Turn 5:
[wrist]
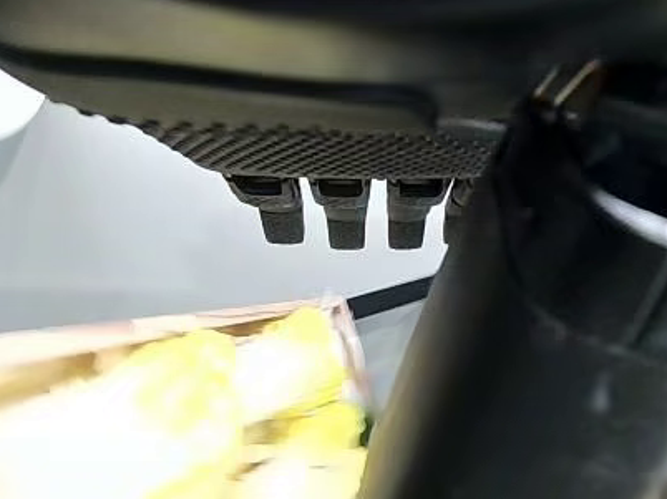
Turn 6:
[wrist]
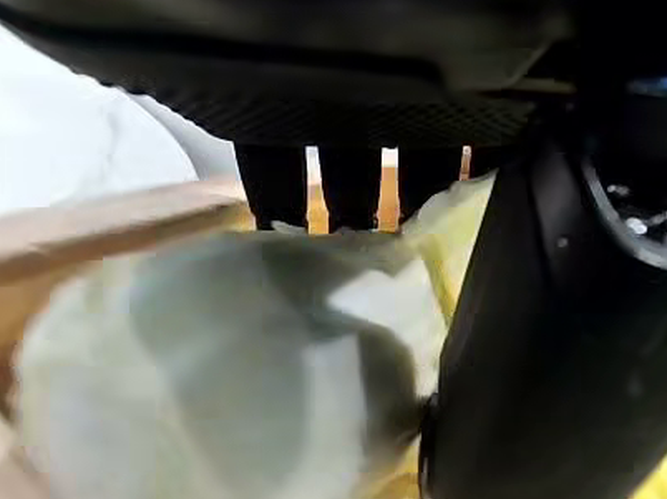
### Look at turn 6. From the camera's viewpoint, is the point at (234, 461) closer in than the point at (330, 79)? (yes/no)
No

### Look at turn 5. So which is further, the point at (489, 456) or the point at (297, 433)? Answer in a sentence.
Of the point at (489, 456) and the point at (297, 433), the one with the larger depth is the point at (297, 433).

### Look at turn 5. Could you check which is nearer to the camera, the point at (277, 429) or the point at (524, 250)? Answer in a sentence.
Checking the point at (277, 429) against the point at (524, 250), the one with less depth is the point at (524, 250).

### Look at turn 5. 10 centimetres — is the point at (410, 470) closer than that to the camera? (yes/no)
Yes

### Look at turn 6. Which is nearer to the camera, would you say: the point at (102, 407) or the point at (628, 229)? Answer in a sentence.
The point at (102, 407) and the point at (628, 229) differ in depth, and the closer of them is the point at (628, 229).

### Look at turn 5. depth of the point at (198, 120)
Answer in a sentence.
The z-distance from the camera to the point at (198, 120) is 7.1 centimetres.

